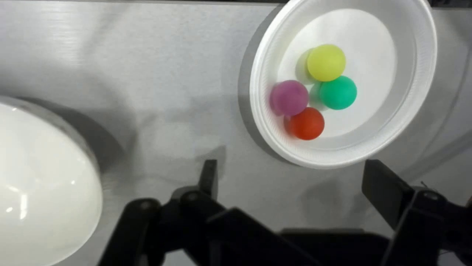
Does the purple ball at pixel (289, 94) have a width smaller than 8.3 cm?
Yes.
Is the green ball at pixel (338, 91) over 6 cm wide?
No.
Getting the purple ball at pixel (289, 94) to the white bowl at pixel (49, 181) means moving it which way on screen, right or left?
Left.
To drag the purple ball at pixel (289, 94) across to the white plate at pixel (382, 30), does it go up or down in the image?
Up.
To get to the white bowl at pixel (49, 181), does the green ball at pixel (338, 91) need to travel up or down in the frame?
Down.
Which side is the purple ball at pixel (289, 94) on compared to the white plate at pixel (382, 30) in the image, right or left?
Left.
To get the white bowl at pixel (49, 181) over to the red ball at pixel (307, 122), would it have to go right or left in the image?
Right.
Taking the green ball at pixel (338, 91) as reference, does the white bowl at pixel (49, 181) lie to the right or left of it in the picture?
Left.
